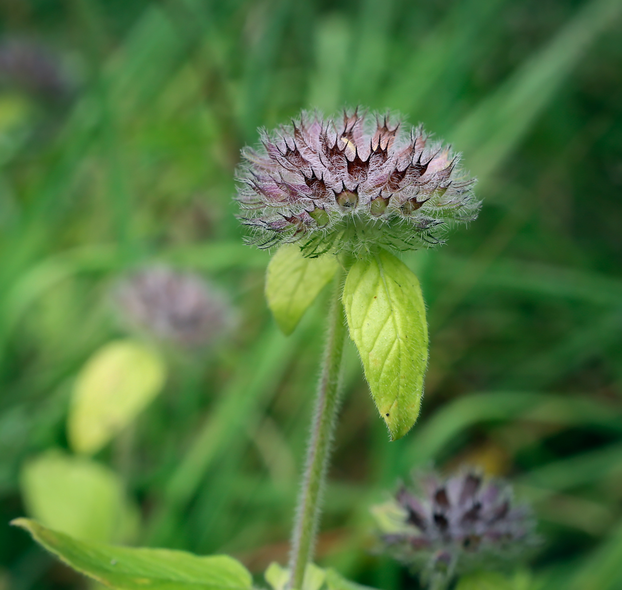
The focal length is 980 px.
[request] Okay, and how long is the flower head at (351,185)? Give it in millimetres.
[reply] Looks like 26 millimetres.
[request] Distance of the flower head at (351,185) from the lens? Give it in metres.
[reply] Approximately 0.106 metres.
